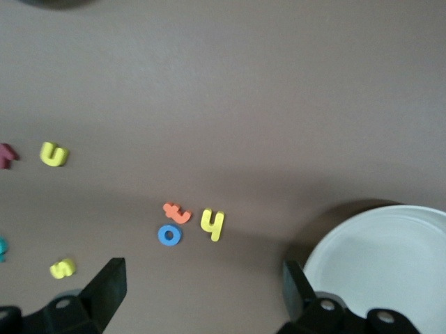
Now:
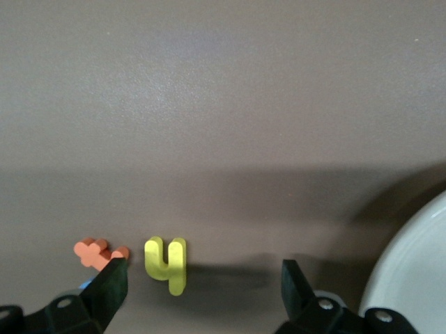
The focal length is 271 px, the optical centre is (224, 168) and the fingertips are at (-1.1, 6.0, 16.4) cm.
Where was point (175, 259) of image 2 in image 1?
[218, 222]
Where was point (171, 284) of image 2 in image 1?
[213, 234]
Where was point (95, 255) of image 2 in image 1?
[174, 212]
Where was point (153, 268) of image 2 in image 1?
[205, 224]
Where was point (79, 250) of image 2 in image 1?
[166, 208]
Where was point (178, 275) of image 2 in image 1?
[218, 231]
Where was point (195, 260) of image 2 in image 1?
[228, 224]
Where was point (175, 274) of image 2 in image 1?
[216, 230]
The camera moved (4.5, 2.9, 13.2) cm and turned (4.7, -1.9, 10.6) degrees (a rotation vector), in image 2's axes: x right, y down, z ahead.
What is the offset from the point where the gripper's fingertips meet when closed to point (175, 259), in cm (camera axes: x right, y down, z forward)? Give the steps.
Match in image 1: (218, 222)
Lens distortion: small
Corrected for the turn = (218, 222) rotated by (-4.7, 1.9, -10.6) degrees = (239, 245)
Parallax in x = 239 - 175 = 64 px
Pixels from centre = 239 - 224 = 15 px
Depth = (focal length · move right - pixels from centre · move ahead) / parallax = (271 · 4.5 - 15 · 13.2) / 64 = (1219.5 - 198) / 64 = 1021.5 / 64 = 16.0 cm
Right of the camera = (x - centre x) · depth / focal length = (175 - 224) · 16.0 / 271 = -2.9 cm
Down from the camera = (y - centre y) · depth / focal length = (259 - 168) · 16.0 / 271 = 5.4 cm
Offset = (right, down, depth) - fingertips = (-2.9, 5.4, 16.0) - (-1.1, 6.0, 16.4) = (-1.8, -0.6, -0.4) cm
Between the fingers? yes
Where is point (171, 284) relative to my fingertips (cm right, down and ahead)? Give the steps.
Match in image 1: (213, 234)
Lens distortion: small
Corrected for the turn = (213, 234) rotated by (-4.7, 1.9, -10.6) degrees = (236, 258)
Parallax in x = 236 - 171 = 65 px
Pixels from centre = 236 - 224 = 12 px
Depth = (focal length · move right - pixels from centre · move ahead) / parallax = (271 · 4.5 - 12 · 13.2) / 65 = (1219.5 - 158.4) / 65 = 1061.1 / 65 = 16.3 cm
Right of the camera = (x - centre x) · depth / focal length = (171 - 224) · 16.3 / 271 = -3.2 cm
Down from the camera = (y - centre y) · depth / focal length = (284 - 168) · 16.3 / 271 = 7.0 cm
Offset = (right, down, depth) - fingertips = (-3.2, 7.0, 16.3) - (-1.1, 6.0, 16.4) = (-2.1, 1.0, -0.1) cm
Between the fingers? maybe
